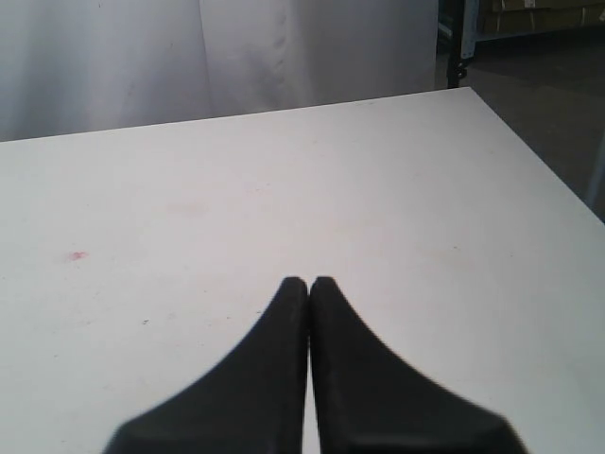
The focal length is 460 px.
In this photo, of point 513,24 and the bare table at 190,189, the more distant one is point 513,24.
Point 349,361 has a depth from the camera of 0.076 m.
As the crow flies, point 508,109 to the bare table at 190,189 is 1.976 m.
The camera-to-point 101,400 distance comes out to 0.313 m.
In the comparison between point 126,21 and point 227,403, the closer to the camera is point 227,403.
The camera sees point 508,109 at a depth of 2.132 m.
